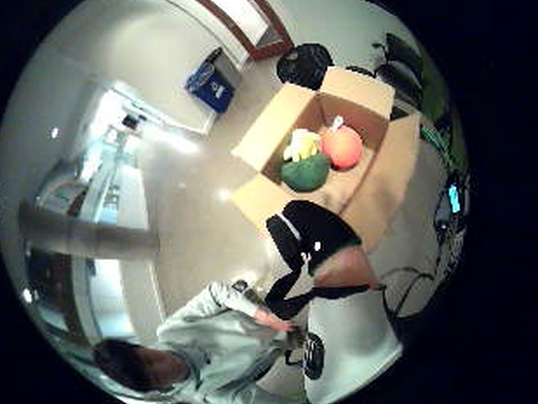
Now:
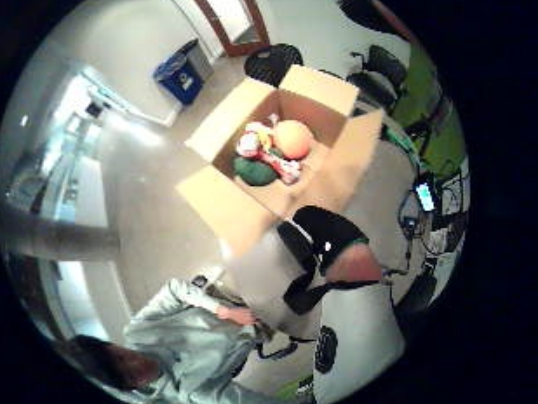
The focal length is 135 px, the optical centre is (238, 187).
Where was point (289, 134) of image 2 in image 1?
[337, 140]
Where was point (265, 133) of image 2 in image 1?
[311, 139]
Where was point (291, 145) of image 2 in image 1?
[339, 150]
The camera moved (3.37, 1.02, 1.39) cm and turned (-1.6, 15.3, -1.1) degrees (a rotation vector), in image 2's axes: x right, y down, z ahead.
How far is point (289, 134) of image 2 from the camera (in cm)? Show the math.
Match in image 1: (337, 140)
Lens distortion: too large to triangulate
Estimated depth ≈ 32.4 cm
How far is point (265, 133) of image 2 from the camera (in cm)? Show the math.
Match in image 1: (311, 139)
Lens distortion: too large to triangulate
Estimated depth ≈ 34.6 cm
